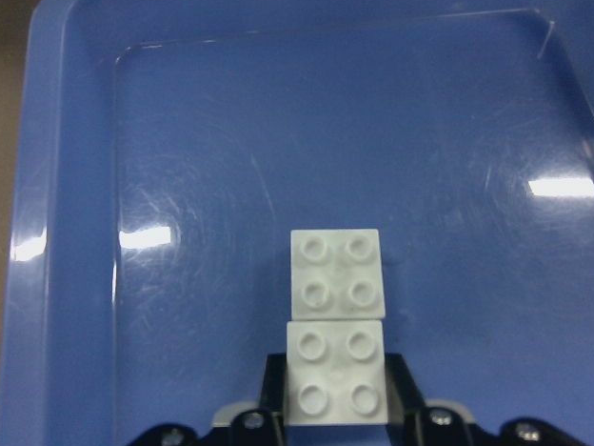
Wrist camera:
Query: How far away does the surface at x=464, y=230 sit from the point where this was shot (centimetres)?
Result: It's 18.3 cm away.
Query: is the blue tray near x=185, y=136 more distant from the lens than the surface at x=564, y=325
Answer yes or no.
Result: Yes
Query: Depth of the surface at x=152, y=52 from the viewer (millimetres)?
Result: About 214 mm from the camera.
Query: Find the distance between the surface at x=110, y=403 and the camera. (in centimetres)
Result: About 15.7 cm.
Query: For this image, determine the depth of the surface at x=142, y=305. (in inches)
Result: Approximately 6.7 in.
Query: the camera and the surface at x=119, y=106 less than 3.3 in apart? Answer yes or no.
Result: No
